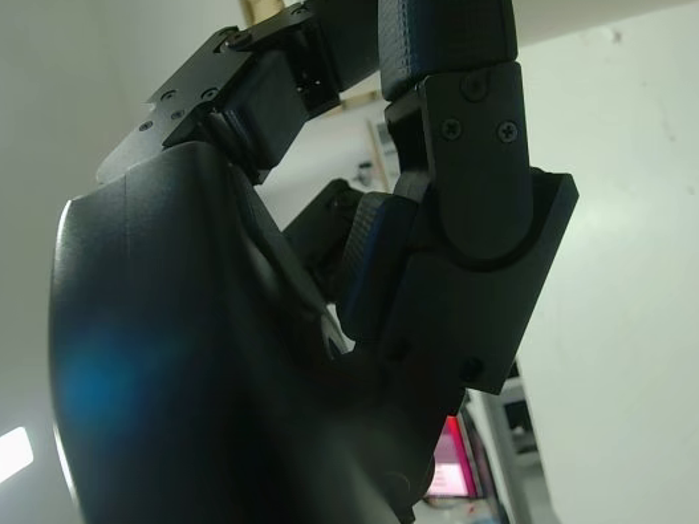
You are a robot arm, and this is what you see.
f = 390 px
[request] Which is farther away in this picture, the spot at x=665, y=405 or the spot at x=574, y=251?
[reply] The spot at x=574, y=251
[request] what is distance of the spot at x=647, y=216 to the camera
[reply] 22.5 centimetres
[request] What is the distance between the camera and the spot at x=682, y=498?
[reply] 26.3 centimetres
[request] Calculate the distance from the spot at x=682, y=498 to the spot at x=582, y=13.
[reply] 31.5 centimetres
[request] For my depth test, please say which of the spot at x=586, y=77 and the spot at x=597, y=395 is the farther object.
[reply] The spot at x=597, y=395
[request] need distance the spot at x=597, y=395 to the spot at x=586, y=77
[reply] 27.5 centimetres
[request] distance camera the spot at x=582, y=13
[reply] 12.6 centimetres
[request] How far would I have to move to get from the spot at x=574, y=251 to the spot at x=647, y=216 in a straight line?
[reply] 10.4 centimetres
